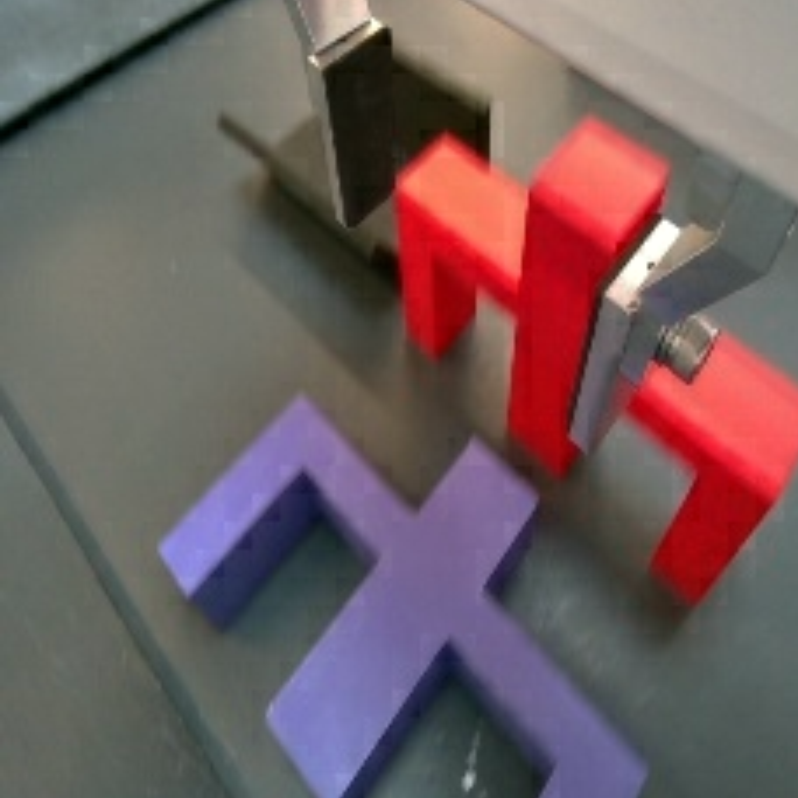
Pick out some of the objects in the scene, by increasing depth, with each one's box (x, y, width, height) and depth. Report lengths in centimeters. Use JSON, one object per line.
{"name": "red plastic block", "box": [396, 119, 272, 357], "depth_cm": 20.3}
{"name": "black plastic part", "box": [220, 52, 270, 214], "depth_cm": 29.4}

